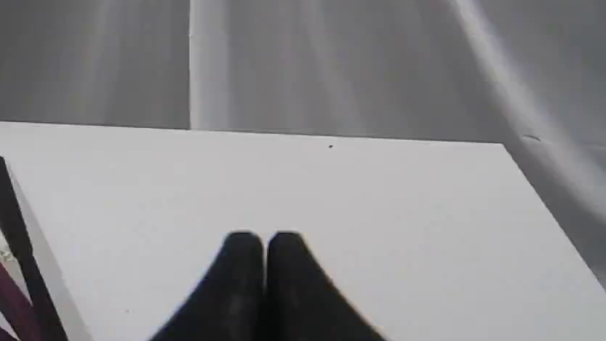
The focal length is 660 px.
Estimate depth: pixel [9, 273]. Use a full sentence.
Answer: The camera is separated from pixel [9, 273] by 0.4 m.
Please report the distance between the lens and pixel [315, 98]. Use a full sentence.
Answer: The picture puts pixel [315, 98] at a depth of 1.3 m.
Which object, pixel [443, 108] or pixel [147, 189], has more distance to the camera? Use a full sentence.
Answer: In terms of distance to the camera, between pixel [443, 108] and pixel [147, 189] the larger belongs to pixel [443, 108].
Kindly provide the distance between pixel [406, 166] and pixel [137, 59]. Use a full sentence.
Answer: The straight-line distance between pixel [406, 166] and pixel [137, 59] is 0.8 m.
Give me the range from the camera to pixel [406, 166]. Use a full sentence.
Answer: Looking through the camera, pixel [406, 166] is about 0.6 m away.
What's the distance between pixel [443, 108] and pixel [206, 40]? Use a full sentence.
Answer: The segment joining pixel [443, 108] and pixel [206, 40] has a length of 0.5 m.
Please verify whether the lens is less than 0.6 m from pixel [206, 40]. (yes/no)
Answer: No.
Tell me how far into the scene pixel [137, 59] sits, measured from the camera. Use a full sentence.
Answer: The distance from the camera to pixel [137, 59] is 1.2 m.
